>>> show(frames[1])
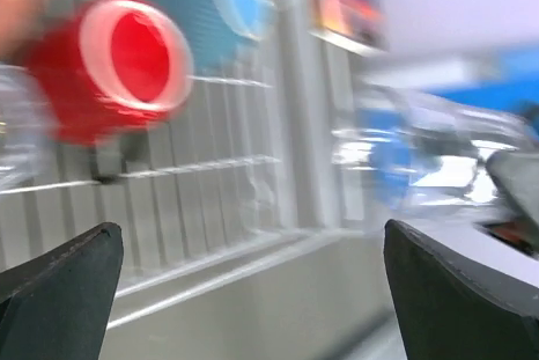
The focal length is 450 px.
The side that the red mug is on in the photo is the left.
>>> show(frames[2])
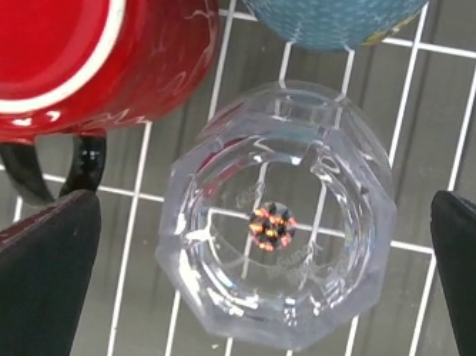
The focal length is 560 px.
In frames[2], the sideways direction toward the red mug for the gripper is left.
